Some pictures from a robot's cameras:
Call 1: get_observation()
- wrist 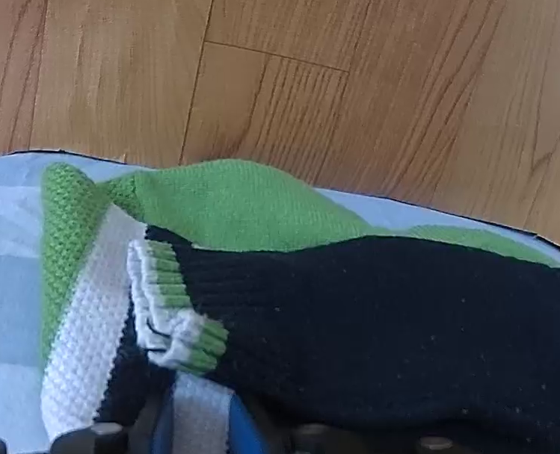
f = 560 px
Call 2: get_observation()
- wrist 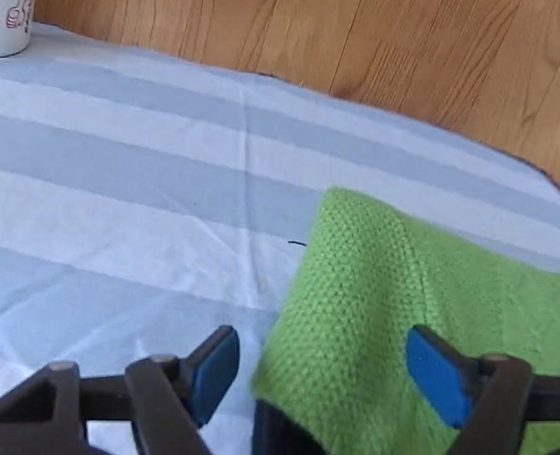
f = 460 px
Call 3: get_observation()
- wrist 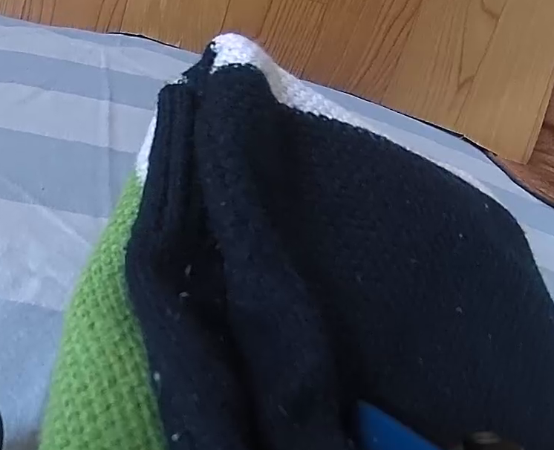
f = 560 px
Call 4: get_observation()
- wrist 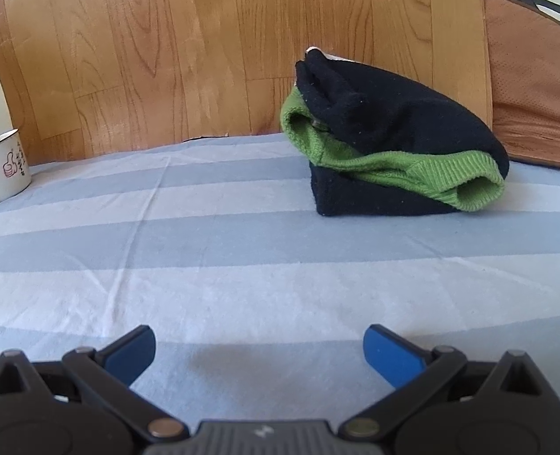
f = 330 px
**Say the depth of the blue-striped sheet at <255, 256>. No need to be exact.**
about 210 mm

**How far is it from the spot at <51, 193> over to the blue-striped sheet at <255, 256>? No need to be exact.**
about 296 mm

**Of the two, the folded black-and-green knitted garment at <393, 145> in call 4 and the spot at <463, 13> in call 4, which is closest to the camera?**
the folded black-and-green knitted garment at <393, 145> in call 4

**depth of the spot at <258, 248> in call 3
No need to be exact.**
about 130 mm

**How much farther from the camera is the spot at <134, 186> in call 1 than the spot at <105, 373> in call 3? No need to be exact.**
117 mm

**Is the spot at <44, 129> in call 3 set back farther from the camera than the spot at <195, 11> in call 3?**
no

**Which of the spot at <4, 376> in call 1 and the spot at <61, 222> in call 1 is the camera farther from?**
the spot at <61, 222> in call 1

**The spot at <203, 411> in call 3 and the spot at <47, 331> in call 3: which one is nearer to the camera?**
the spot at <203, 411> in call 3

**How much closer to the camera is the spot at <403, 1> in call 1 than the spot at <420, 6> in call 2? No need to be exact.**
147 mm

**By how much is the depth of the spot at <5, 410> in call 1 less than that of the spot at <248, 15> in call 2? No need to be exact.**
311 mm

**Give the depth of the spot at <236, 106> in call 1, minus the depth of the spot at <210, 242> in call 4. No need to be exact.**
81 mm

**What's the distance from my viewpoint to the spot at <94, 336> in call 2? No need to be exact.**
about 183 mm

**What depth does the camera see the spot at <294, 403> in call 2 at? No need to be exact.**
about 132 mm

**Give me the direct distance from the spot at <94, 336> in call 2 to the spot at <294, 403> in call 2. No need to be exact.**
about 98 mm

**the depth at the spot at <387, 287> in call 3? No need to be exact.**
about 152 mm

